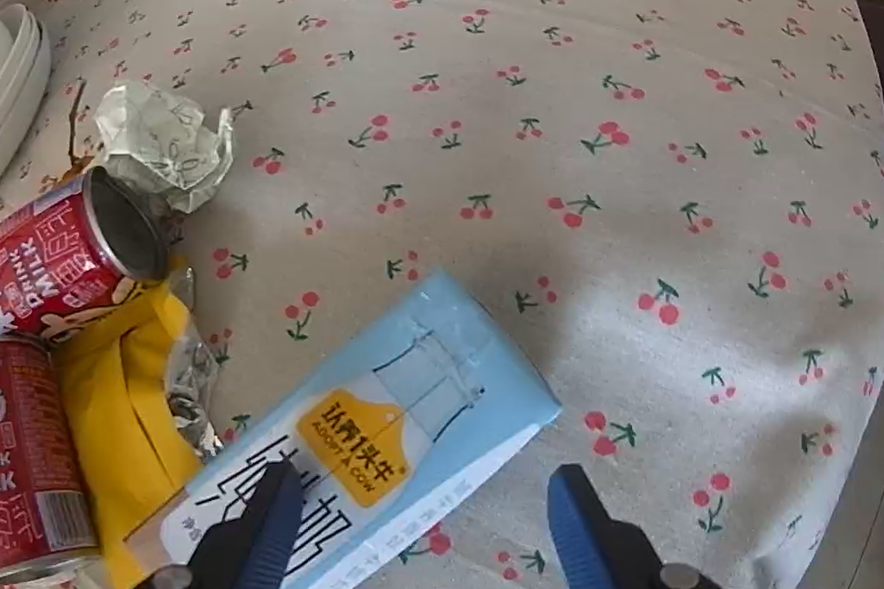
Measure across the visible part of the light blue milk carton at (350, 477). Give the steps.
Actual size ≈ 4.5 cm
Opposite edges: (283, 401), (409, 544)
Apparent size = √((409 − 283)² + (544 − 401)²) = 191 px
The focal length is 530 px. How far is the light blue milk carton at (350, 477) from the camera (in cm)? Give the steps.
Distance = focal length × actual size ÷ apparent size = 530 × 4.5 ÷ 191 = 12.5 cm
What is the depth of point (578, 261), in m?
0.161
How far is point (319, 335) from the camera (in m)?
0.180
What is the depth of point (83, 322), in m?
0.171
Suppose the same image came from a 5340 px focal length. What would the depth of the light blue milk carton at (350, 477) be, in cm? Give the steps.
Distance = focal length × actual size ÷ apparent size = 5340 × 4.5 ÷ 191 = 125.8 cm
